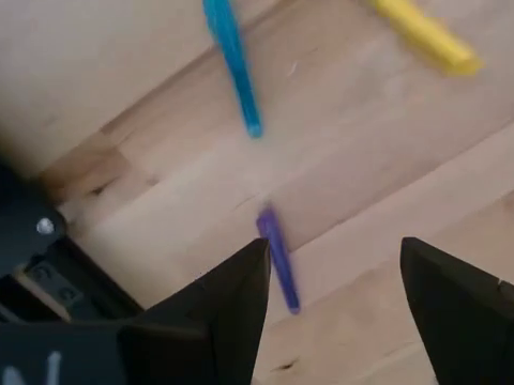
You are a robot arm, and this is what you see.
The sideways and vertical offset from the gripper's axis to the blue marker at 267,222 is 38 mm left and 43 mm down.
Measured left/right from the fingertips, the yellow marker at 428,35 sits 58 mm right.
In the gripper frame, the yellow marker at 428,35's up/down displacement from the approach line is 74 mm up.
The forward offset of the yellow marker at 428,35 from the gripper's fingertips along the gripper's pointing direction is 117 mm.
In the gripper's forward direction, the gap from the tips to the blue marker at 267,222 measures 119 mm.
